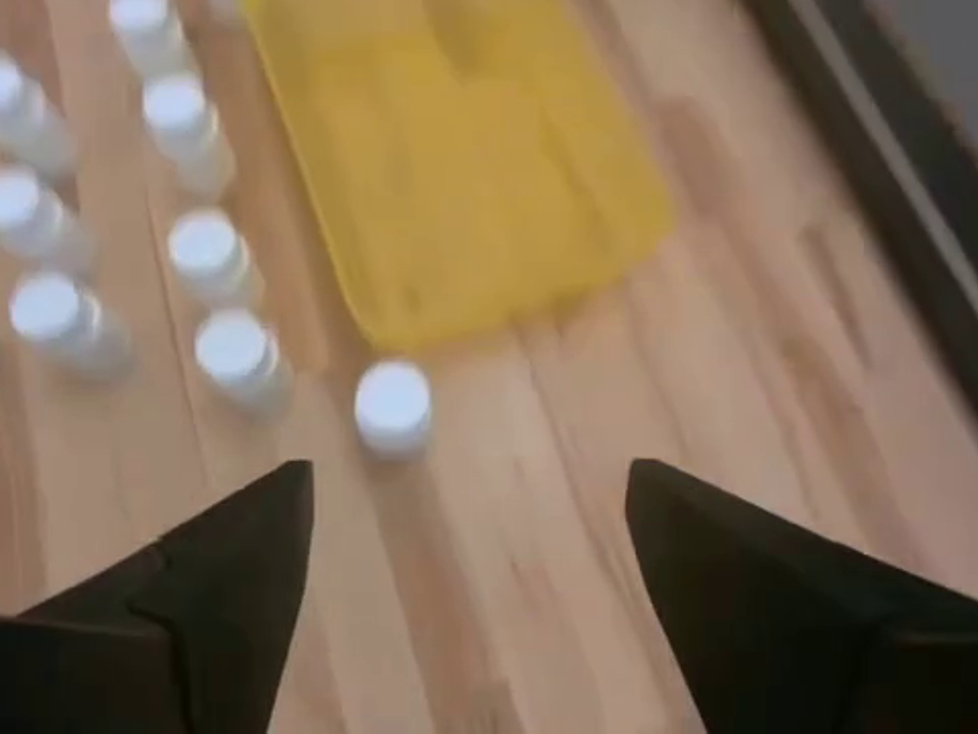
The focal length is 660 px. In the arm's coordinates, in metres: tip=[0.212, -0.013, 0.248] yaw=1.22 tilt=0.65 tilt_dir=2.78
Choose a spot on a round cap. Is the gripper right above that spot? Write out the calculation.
Round cap: pixel (233, 339)
Going straight down, the gripper lands at: (425, 540)
Offset right in the image ≈ -0.096 m
Offset up in the image ≈ 0.095 m
Image right, in the arm's axes = (cos(yaw), sin(yaw)) = (cos(1.22), sin(1.22)) = (0.344, 0.939)
Image up, in the arm's axes = (-sin(yaw), cos(yaw)) = (-0.939, 0.344)
Move = offset right × image right + offset up × image up = -0.096 × (0.344, 0.939) + 0.095 × (-0.939, 0.344) = (-0.122, -0.057) m
Goal = tip + move = (0.212, -0.013) + (-0.122, -0.057) = (0.090, -0.070) m
Distance to move = √((-0.122)² + (-0.057)²) = 0.135 m
Lined up (within 0.02 m)? 0.135 ≥ 0.02, so no
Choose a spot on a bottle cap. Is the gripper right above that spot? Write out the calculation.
Bottle cap: pixel (47, 306)
Going straight down, the gripper lands at: (425, 540)
Offset right in the image ≈ -0.192 m
Offset up in the image ≈ 0.112 m
Image right, in the arm's axes = (cos(yaw), sin(yaw)) = (cos(1.22), sin(1.22)) = (0.344, 0.939)
Image up, in the arm's axes = (-sin(yaw), cos(yaw)) = (-0.939, 0.344)
Move = offset right × image right + offset up × image up = -0.192 × (0.344, 0.939) + 0.112 × (-0.939, 0.344) = (-0.171, -0.142) m
Goal = tip + move = (0.212, -0.013) + (-0.171, -0.142) = (0.041, -0.155) m
Distance to move = √((-0.171)² + (-0.142)²) = 0.222 m
Lined up (within 0.02 m)? 0.222 ≥ 0.02, so no
